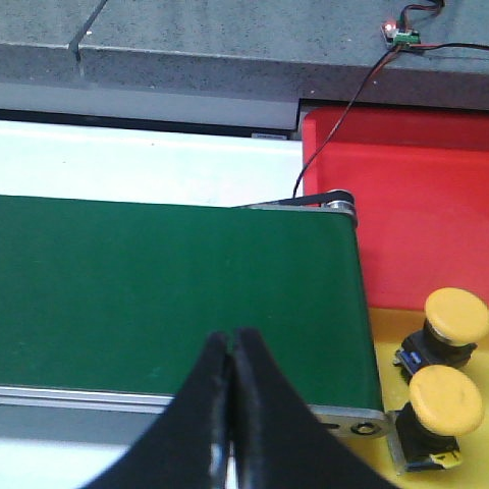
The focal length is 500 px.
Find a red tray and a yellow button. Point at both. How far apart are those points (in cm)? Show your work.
Red tray: pixel (455, 188), depth: about 48.8 cm
Yellow button: pixel (444, 397), depth: about 26.3 cm
Gap across the image: about 16.7 cm
Depth gap = 48.8 - 26.3 = 22.5 cm
Straight-line distance = sqrt(gap across the image^2 + depth gap^2) = sqrt(16.7^2 + 22.5^2) = 28.0 cm
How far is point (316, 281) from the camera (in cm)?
32.4
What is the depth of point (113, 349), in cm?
28.8
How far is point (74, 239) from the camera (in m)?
0.345
